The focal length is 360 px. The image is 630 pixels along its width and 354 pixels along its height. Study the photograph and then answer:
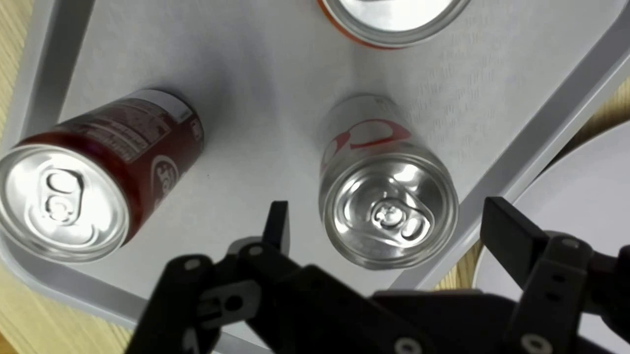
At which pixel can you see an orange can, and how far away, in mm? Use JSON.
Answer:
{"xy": [393, 15], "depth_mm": 116}

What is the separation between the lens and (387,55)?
21.8 cm

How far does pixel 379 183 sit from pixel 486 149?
5.41 inches

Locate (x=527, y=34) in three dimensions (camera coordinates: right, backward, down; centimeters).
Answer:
(12.4, -21.2, -8.2)

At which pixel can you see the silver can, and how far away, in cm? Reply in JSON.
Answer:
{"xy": [389, 211], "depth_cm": 14.2}

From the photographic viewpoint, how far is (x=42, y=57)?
8.08 inches

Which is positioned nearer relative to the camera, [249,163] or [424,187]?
[424,187]

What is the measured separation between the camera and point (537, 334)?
71 millimetres

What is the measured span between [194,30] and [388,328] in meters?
0.202

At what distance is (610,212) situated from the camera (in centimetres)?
26.0

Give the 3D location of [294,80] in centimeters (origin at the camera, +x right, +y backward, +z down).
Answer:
(-1.5, -22.4, -5.8)

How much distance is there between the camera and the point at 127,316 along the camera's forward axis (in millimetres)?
285

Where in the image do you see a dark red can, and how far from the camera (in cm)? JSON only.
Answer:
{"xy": [113, 157], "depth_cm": 14.3}

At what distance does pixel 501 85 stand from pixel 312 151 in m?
0.127

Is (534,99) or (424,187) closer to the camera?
(424,187)

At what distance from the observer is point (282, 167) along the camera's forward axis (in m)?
0.248

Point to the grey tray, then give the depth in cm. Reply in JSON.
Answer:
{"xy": [246, 171], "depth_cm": 25.0}

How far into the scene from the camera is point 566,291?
84 mm

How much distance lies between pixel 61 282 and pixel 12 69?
15.8 cm

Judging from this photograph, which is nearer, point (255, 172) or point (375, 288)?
point (255, 172)

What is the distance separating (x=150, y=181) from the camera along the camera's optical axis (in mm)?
159
